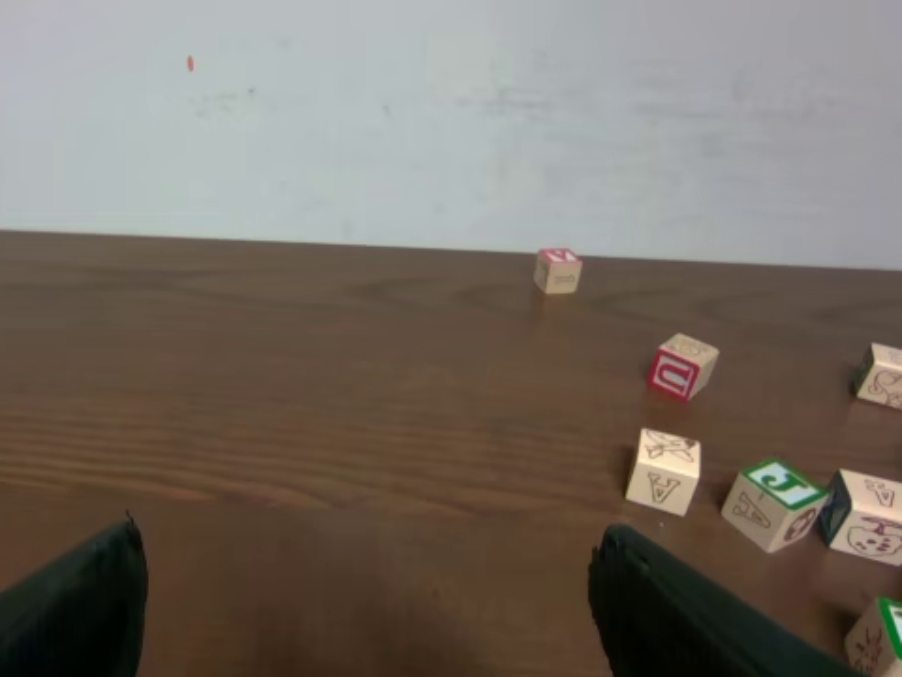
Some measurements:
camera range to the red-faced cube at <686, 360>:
390mm.
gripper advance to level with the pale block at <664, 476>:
178mm.
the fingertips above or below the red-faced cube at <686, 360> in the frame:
Below.
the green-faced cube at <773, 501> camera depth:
291mm.
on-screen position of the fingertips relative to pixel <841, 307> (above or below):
Below.
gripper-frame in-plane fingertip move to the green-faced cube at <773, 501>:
Right: 194mm, down: 126mm.
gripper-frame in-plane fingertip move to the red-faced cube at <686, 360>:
Right: 203mm, down: 111mm.
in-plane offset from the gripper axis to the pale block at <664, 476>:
Right: 150mm, down: 127mm.
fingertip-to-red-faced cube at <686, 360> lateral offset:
Right: 203mm.
